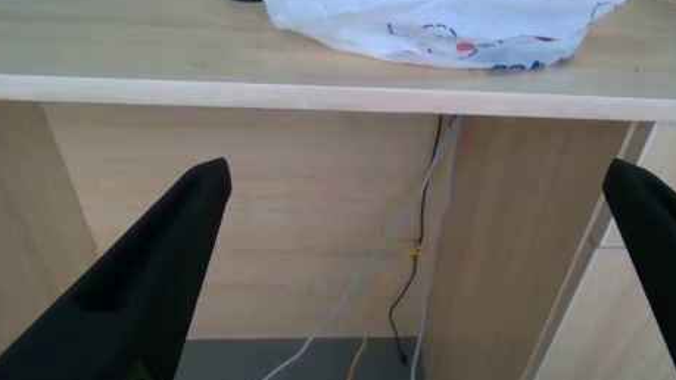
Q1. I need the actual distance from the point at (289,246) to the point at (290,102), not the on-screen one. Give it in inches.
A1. around 29.4 inches

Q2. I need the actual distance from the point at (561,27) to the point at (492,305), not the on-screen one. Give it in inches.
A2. around 17.1 inches

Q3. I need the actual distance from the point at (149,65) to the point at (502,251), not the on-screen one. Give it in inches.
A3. around 19.2 inches

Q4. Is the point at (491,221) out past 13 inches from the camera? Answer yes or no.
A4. yes

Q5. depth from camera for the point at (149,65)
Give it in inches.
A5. around 14.3 inches

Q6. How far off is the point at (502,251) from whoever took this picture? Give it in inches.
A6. around 25.1 inches

